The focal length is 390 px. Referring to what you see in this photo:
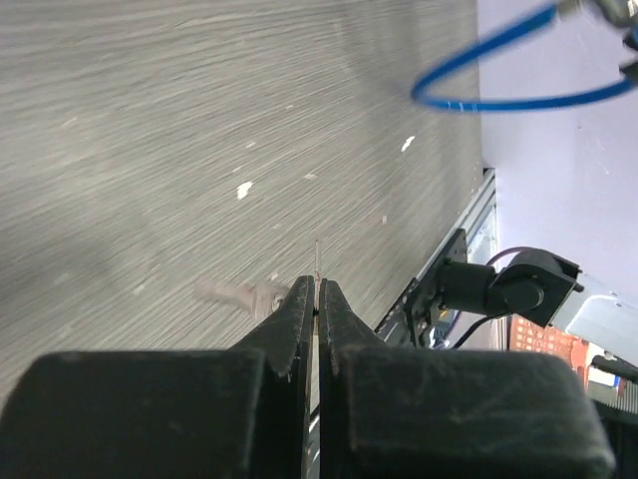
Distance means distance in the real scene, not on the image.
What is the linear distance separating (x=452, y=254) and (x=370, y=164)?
0.246 m

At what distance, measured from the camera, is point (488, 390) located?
33mm

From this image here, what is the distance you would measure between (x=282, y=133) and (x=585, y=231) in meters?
0.657

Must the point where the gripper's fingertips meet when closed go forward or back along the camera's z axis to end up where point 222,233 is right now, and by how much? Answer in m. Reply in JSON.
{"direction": "forward", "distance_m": 0.075}

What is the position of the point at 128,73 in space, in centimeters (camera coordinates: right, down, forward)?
(-8.5, -7.5, 17.2)

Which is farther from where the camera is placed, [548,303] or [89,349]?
[548,303]

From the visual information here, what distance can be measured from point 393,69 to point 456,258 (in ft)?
0.942

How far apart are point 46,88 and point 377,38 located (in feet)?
0.902

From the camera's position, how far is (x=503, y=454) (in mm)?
30

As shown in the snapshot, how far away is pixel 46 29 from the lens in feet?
0.481

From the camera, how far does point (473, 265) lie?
49.3 cm

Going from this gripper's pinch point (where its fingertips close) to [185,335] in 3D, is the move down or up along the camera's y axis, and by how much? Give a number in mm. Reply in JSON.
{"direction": "down", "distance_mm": 34}

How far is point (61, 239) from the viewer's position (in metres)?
0.157

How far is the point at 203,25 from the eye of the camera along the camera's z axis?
20.1cm

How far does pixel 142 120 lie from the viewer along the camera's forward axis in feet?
0.589

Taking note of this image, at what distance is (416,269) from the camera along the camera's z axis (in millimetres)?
461

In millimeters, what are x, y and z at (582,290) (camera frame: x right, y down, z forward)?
(280, 52, 411)

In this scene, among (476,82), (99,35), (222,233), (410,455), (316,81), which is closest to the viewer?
(410,455)

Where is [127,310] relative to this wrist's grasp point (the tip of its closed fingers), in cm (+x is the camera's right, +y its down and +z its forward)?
(-8.8, 1.6, 3.3)

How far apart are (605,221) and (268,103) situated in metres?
0.669

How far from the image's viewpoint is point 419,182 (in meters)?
0.445

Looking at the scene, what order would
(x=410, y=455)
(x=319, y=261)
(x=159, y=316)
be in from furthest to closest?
(x=319, y=261) → (x=159, y=316) → (x=410, y=455)

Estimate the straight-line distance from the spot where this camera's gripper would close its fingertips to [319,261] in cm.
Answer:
15.2

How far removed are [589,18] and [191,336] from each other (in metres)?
0.666

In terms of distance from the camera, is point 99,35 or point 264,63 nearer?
point 99,35

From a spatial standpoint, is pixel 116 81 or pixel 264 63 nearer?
pixel 116 81

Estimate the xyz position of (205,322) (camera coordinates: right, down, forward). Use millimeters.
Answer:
(-64, 46, 220)
